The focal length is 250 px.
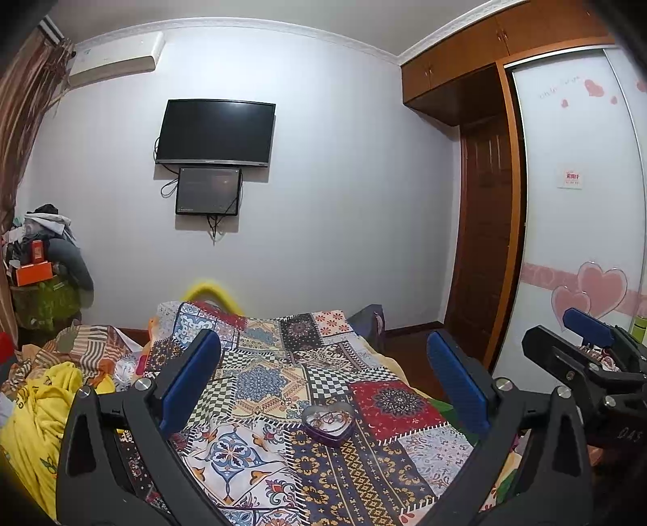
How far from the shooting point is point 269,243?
1.598m

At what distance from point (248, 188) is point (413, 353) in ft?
5.755

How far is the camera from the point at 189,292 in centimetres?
144.7

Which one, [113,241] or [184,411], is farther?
[113,241]

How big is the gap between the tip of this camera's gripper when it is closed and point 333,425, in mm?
372

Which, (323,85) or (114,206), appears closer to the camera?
(114,206)

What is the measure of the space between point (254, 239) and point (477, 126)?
214.3 centimetres

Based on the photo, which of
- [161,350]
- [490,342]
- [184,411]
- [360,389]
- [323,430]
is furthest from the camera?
[490,342]

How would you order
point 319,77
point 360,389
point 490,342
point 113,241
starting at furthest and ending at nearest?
point 319,77 → point 113,241 → point 490,342 → point 360,389

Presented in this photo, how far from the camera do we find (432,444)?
0.315 m

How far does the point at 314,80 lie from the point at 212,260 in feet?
4.858

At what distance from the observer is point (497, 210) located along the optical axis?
1606 millimetres

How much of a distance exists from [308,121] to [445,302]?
2.029 metres

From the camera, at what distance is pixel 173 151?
1205 mm

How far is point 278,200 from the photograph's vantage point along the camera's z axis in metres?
1.571

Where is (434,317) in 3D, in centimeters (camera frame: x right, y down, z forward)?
(111.9, 56.9, 230.2)

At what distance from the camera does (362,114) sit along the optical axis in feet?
5.458

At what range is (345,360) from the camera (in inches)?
30.06

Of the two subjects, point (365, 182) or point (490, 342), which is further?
point (365, 182)

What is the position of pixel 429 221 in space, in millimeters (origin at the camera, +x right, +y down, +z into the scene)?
(932, -351, 2050)

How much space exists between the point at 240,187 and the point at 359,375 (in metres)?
1.298

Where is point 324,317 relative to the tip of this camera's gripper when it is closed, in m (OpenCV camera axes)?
(-0.001, 0.199, 0.890)

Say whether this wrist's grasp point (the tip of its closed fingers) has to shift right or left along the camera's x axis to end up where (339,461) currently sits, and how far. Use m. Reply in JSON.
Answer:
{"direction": "right", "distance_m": 0.026}

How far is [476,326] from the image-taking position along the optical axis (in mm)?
1768

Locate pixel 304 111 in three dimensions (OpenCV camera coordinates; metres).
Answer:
(-0.141, -1.048, 1.515)

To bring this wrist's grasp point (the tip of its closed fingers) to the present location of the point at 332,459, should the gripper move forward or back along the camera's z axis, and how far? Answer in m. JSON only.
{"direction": "forward", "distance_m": 0.186}

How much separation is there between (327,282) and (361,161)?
3.047 ft
